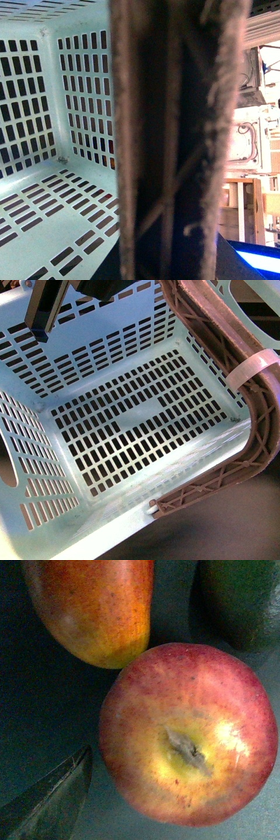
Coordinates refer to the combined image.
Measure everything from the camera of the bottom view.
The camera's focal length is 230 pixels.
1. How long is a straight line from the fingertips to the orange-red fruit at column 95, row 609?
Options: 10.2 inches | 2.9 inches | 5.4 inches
2.9 inches
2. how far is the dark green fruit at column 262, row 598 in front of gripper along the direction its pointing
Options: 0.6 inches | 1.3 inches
1.3 inches
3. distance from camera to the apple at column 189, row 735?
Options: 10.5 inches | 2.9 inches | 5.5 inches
2.9 inches
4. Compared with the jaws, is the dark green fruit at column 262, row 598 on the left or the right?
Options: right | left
right
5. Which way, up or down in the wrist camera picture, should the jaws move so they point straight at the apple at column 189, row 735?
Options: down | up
up
